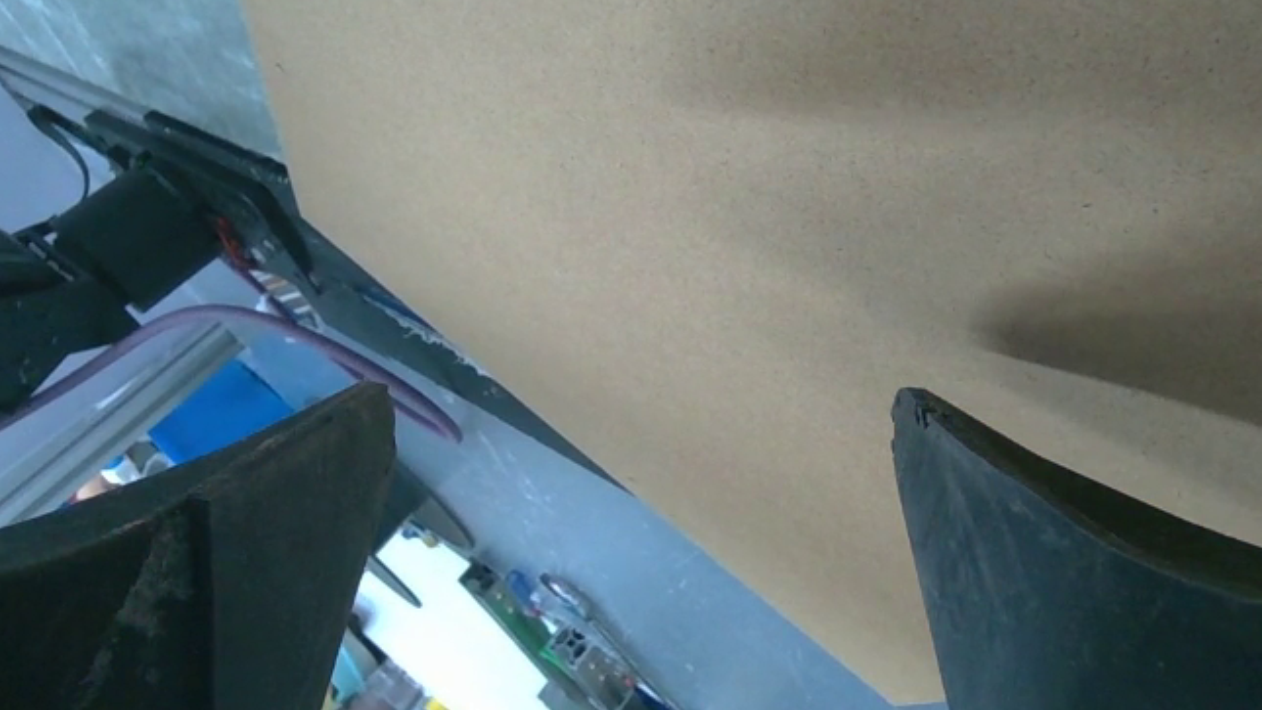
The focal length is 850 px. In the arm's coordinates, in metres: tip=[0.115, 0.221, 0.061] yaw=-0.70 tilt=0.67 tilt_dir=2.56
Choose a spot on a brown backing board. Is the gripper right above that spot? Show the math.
Brown backing board: at (793, 120)
Going straight down, the gripper lands at: (788, 235)
Error right in the picture ≈ -0.003 m
Error up in the picture ≈ 0.028 m
Picture right, in the arm's axes = (cos(yaw), sin(yaw)) = (cos(-0.70), sin(-0.70)) = (0.765, -0.644)
Picture up, in the arm's axes = (-sin(yaw), cos(yaw)) = (0.644, 0.765)
Move = error right × picture right + error up × picture up = -0.003 × (0.765, -0.644) + 0.028 × (0.644, 0.765) = (0.016, 0.023) m
New position = tip + move = (0.115, 0.221) + (0.016, 0.023) = (0.131, 0.244) m
Distance to move = √(0.016² + 0.023²) = 0.028 m
Lined up (within 0.02 m)? 0.028 ≥ 0.02, so no
